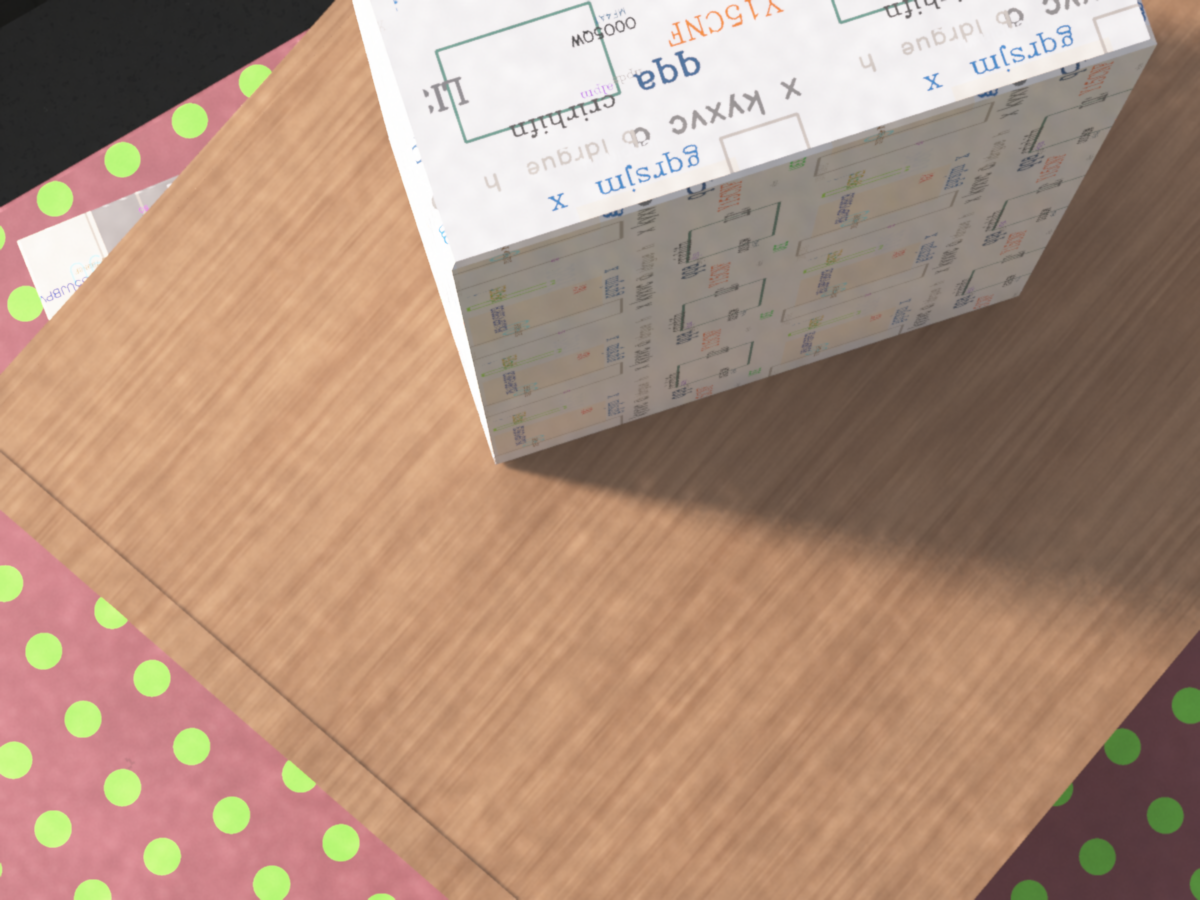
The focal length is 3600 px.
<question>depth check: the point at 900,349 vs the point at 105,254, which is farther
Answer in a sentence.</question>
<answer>The point at 105,254 is further.</answer>
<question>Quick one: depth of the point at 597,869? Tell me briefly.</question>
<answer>Around 63.8 cm.</answer>
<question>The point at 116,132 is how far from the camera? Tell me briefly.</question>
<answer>Approximately 200.9 cm.</answer>
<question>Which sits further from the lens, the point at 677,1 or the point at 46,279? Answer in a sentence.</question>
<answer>The point at 46,279 is further away.</answer>
